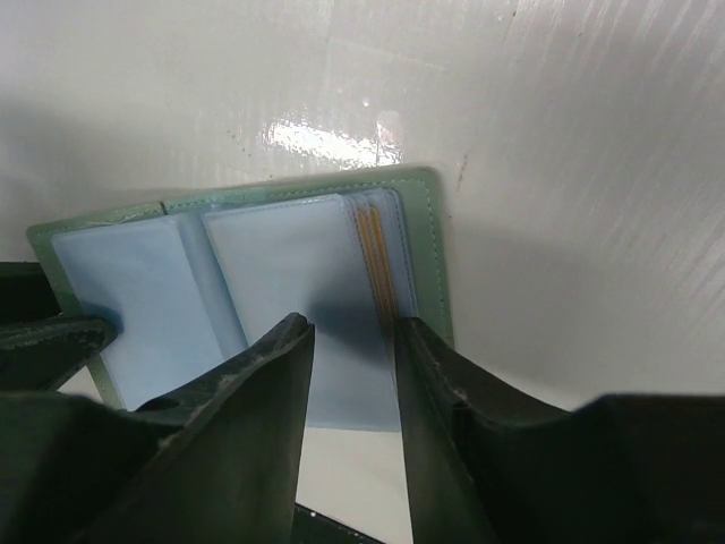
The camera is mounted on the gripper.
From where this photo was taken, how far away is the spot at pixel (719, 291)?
12.5 centimeters from the camera.

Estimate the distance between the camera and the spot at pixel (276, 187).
About 15.4 centimeters.

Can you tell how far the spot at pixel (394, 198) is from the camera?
Around 13.9 centimeters.

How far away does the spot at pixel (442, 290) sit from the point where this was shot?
Somewhere near 15.1 centimeters.

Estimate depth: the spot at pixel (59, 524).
Roughly 2.9 centimeters.

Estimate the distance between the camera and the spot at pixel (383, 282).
It's 14.8 centimeters away.

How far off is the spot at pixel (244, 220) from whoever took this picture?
15.0 centimeters.

